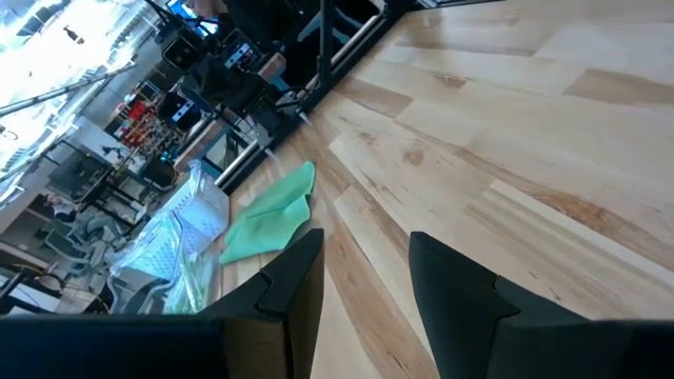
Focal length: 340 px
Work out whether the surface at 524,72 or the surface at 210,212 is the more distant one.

surface at 210,212

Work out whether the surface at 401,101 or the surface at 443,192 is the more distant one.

surface at 401,101

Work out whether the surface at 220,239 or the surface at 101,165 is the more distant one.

surface at 101,165

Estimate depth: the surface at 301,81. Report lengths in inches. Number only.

69.8

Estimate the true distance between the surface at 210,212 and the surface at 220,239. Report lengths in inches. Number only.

2.2

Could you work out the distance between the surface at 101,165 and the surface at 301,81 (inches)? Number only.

178.1

